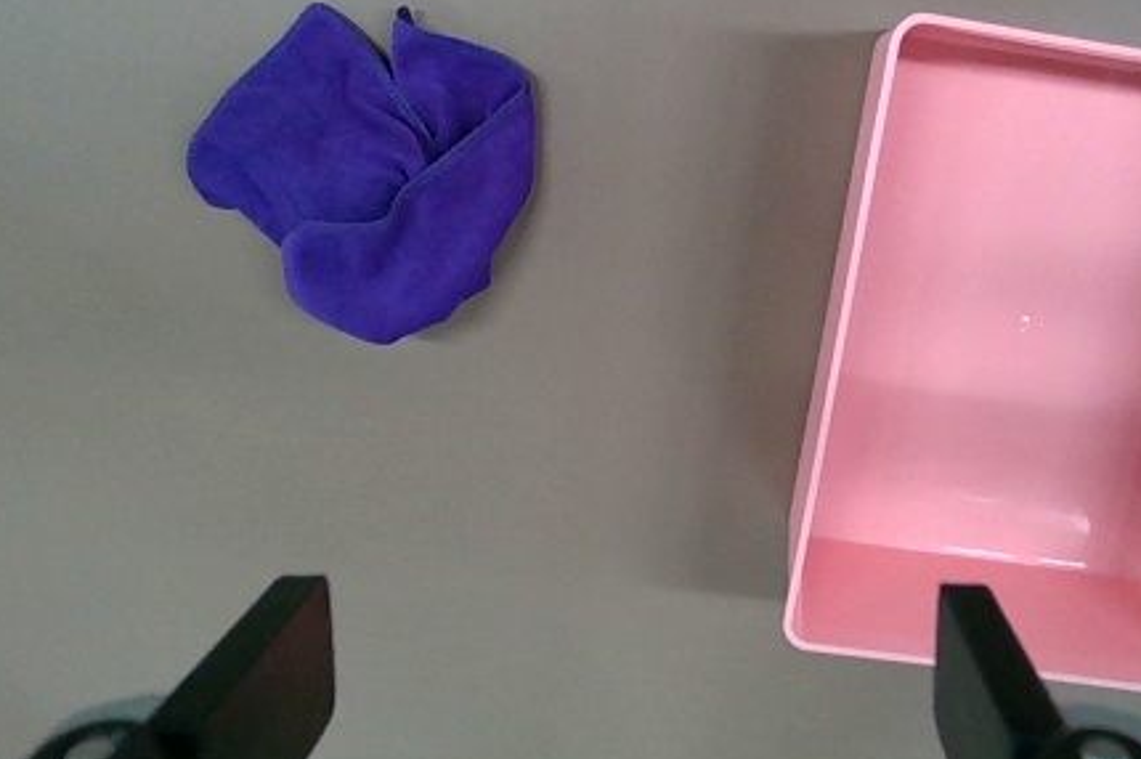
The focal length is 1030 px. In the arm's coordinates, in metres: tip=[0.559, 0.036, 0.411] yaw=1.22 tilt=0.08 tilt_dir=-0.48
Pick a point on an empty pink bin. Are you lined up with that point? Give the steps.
Empty pink bin: at (823, 388)
Going straight down, the gripper lands at: (693, 192)
Gap right in the picture: about 0.066 m
Gap up in the picture: about -0.087 m
Picture right, in the arm's axes = (cos(yaw), sin(yaw)) = (cos(1.22), sin(1.22)) = (0.344, 0.939)
Picture up, in the arm's axes = (-sin(yaw), cos(yaw)) = (-0.939, 0.344)
Move = gap right * picture right + gap up * picture up = 0.066 * (0.344, 0.939) + (-0.087) * (-0.939, 0.344) = (0.104, 0.032) m
Target = tip + move = (0.559, 0.036) + (0.104, 0.032) = (0.663, 0.068) m
Distance to move = sqrt(0.104^2 + 0.032^2) = 0.109 m
Lined up (within 0.02 m)? 0.109 >= 0.02, so no
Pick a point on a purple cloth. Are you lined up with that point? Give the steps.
Purple cloth: at (375, 171)
Going straight down, the gripper lands at: (693, 192)
Gap right in the picture: about -0.169 m
Gap up in the picture: about 0.018 m
Picture right, in the arm's axes = (cos(yaw), sin(yaw)) = (cos(1.22), sin(1.22)) = (0.344, 0.939)
Picture up, in the arm's axes = (-sin(yaw), cos(yaw)) = (-0.939, 0.344)
Move = gap right * picture right + gap up * picture up = -0.169 * (0.344, 0.939) + 0.018 * (-0.939, 0.344) = (-0.075, -0.152) m
Target = tip + move = (0.559, 0.036) + (-0.075, -0.152) = (0.484, -0.116) m
Distance to move = sqrt((-0.075)^2 + (-0.152)^2) = 0.169 m
Lined up (within 0.02 m)? 0.169 >= 0.02, so no
